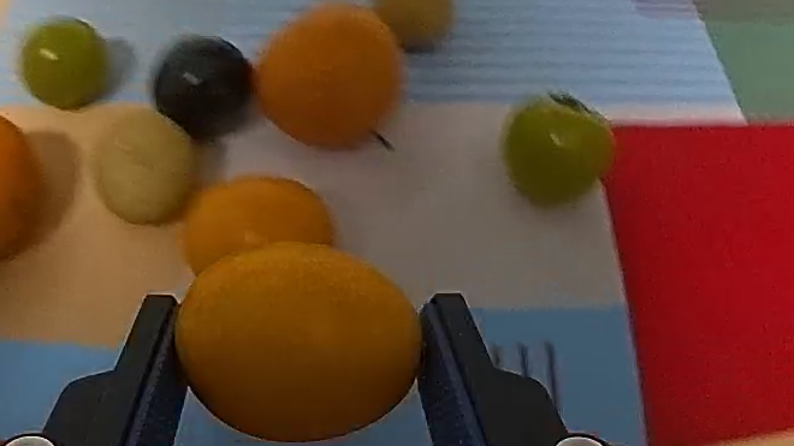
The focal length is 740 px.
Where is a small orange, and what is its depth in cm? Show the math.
Location: (327, 83)
Endpoints: (280, 128), (386, 22)
Size in pixels = √((386 - 280)² + (128 - 22)²) = 150 px
Physical size ≈ 3.8 cm
Depth = focal length · physical size / size in pixels = 740 · 3.8 / 150 = 18.7 cm
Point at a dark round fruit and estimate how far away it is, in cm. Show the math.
Location: (201, 88)
Endpoints: (201, 37), (201, 140)
Size in pixels = 140 - 37 = 103 px
Physical size ≈ 2.8 cm
Depth = focal length · physical size / size in pixels = 740 · 2.8 / 103 = 20.1 cm
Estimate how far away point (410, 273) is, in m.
0.180
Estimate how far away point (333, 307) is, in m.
0.105
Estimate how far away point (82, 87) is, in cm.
21.4
